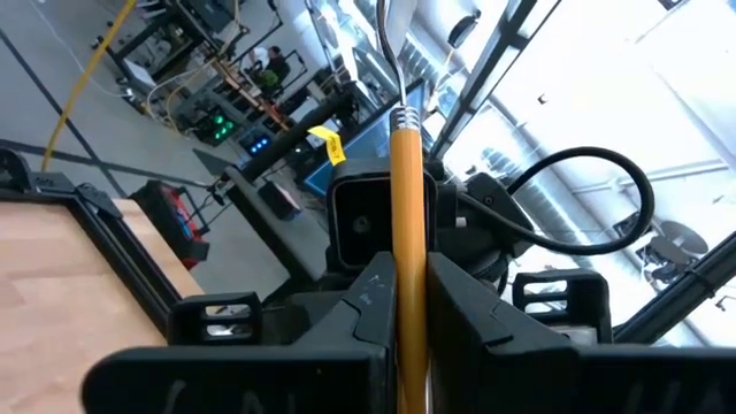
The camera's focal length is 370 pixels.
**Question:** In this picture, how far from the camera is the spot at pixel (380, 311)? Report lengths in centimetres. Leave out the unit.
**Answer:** 7.0

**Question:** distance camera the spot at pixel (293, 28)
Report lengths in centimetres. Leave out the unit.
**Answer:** 471.0

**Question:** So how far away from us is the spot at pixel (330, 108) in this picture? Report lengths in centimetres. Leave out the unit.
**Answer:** 106.7

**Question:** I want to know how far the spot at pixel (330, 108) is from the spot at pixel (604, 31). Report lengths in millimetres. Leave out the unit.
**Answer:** 2592

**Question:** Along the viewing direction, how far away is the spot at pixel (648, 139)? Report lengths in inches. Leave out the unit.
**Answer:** 118.0

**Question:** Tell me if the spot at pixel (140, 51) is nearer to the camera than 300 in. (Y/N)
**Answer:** Y

